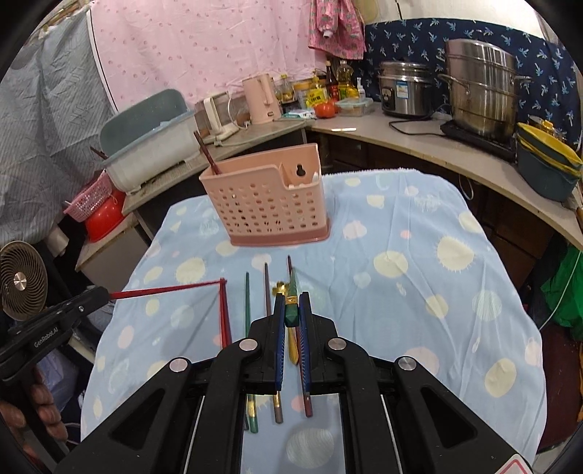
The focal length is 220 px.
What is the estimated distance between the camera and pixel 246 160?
0.357 m

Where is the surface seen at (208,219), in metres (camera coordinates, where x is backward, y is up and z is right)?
(-0.487, 0.059, -0.194)

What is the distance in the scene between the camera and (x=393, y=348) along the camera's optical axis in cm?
22.0

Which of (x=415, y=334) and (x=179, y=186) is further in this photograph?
(x=179, y=186)

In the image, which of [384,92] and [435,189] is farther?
[384,92]

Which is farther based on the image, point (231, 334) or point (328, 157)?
point (328, 157)

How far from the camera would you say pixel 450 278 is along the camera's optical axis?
25.8 centimetres

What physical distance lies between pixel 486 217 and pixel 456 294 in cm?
50.9

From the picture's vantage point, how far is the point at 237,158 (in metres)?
0.358

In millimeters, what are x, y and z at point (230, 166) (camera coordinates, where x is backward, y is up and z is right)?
(-368, 138, -111)

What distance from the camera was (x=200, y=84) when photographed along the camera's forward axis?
79.4 cm

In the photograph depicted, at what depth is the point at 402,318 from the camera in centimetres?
24.3

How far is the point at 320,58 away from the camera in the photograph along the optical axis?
99.8cm

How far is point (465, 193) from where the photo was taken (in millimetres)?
504

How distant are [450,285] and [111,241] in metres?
0.983

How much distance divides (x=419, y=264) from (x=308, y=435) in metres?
0.265

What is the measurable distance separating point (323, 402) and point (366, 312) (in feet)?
0.402

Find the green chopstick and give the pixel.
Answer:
[292,295]
